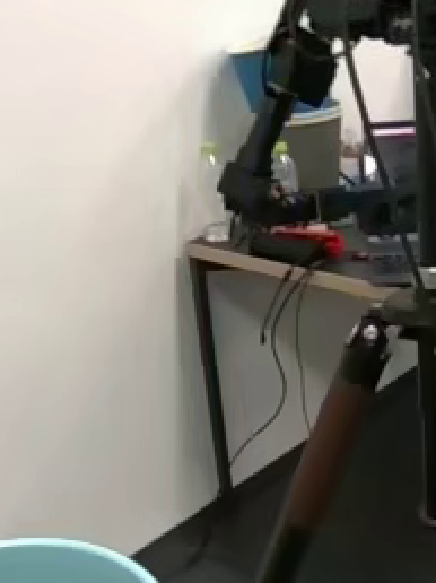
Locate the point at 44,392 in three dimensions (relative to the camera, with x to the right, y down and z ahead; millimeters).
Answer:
(-338, 200, 1754)

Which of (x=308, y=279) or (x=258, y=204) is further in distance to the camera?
(x=308, y=279)

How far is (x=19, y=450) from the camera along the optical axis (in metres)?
1.739

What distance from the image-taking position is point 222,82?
75.33 inches

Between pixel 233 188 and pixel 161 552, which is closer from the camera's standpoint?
pixel 233 188

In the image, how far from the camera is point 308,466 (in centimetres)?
86.3

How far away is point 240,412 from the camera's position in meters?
2.175

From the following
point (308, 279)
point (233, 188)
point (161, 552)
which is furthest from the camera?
point (161, 552)

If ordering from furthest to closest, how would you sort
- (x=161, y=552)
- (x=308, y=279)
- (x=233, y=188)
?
(x=161, y=552)
(x=308, y=279)
(x=233, y=188)

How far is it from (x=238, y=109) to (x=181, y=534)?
1.000 meters

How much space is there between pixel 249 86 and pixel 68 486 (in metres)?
0.919

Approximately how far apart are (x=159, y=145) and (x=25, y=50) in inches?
13.58

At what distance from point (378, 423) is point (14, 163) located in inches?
54.06

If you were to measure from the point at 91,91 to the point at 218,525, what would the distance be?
1.060m

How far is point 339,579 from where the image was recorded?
1915 millimetres

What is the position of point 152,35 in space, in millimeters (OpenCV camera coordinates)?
(-123, -489, 1766)

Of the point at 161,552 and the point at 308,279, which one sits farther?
the point at 161,552

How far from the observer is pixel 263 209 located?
92.6 cm

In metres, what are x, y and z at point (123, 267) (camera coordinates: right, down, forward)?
(-0.190, -0.044, 1.831)

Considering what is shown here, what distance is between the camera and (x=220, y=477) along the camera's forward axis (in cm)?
214.7

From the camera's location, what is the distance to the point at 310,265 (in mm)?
1704

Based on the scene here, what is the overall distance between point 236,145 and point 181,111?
0.580 feet

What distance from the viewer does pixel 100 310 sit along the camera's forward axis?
1.811 meters
